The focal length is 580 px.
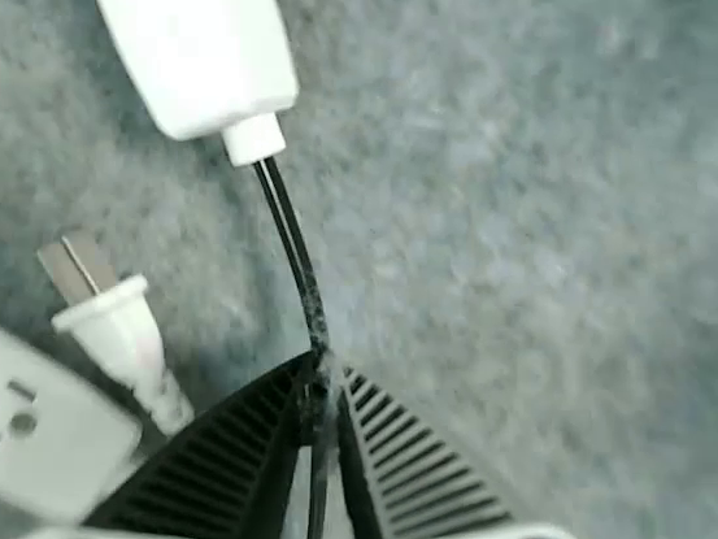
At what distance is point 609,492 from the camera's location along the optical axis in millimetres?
156

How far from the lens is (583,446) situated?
151mm

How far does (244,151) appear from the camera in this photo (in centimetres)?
10.6

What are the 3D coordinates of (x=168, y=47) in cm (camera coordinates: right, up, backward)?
(-3.0, 3.5, -9.4)

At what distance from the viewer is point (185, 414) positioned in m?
0.143

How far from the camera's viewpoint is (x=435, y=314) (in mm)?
139

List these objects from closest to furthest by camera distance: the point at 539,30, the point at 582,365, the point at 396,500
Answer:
the point at 396,500 → the point at 539,30 → the point at 582,365

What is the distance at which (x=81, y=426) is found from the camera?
125mm

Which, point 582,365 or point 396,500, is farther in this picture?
point 582,365

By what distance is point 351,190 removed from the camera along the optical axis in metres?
0.130

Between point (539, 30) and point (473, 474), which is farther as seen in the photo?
point (539, 30)

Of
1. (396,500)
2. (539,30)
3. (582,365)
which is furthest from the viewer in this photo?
(582,365)

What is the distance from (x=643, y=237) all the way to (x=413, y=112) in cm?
5.7

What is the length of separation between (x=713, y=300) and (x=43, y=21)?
15.6cm

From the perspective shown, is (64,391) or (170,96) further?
(64,391)

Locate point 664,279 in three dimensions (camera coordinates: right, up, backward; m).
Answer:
(0.068, -0.002, -0.134)

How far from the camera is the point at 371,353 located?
0.144m

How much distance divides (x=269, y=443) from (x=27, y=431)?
0.059 m

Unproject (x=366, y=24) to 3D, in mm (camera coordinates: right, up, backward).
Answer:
(1, 49, -118)

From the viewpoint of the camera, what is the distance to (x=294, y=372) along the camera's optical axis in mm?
122

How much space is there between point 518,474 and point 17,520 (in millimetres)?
144

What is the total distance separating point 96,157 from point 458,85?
8.0cm

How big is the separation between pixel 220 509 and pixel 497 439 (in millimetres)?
87
